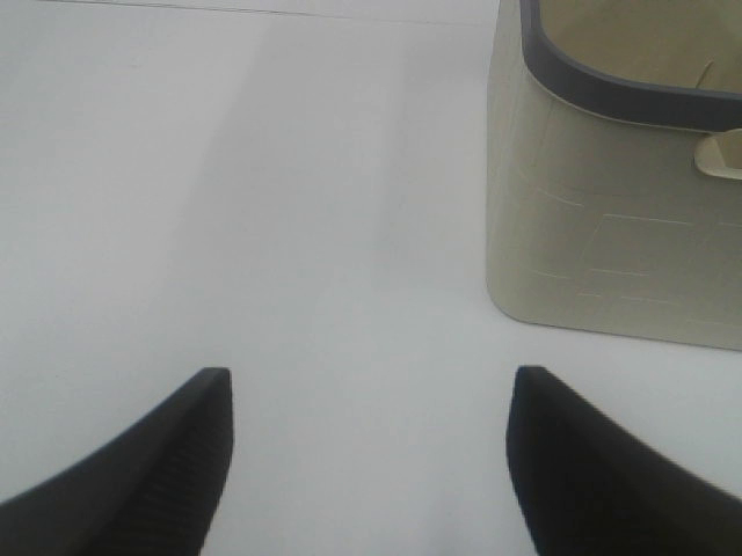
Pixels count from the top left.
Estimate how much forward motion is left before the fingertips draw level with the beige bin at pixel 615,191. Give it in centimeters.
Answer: 20.2 centimeters.
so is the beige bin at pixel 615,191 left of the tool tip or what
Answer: No
